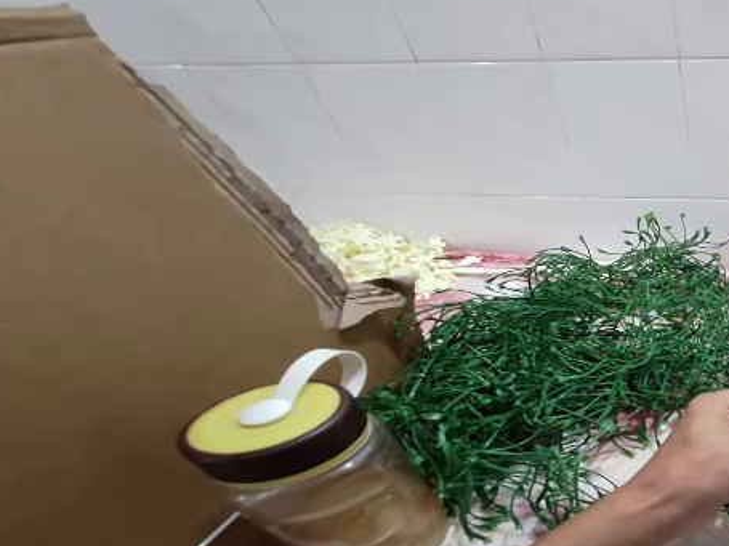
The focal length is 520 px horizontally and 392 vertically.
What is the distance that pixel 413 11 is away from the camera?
2.176 feet

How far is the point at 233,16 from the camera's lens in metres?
0.811

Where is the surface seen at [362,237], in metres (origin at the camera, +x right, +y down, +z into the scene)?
(-0.008, -0.067, 0.907)

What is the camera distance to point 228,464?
319 millimetres

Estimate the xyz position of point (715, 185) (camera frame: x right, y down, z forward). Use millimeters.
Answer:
(348, -158, 558)

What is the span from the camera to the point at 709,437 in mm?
232

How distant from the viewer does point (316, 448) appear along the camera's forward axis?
319 mm

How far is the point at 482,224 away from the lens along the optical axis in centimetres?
81.6

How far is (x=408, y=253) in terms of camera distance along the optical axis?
84.1cm

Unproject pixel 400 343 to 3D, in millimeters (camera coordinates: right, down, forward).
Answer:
(17, 78, 532)

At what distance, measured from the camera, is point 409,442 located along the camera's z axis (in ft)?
1.279

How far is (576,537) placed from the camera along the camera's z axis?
0.249 meters
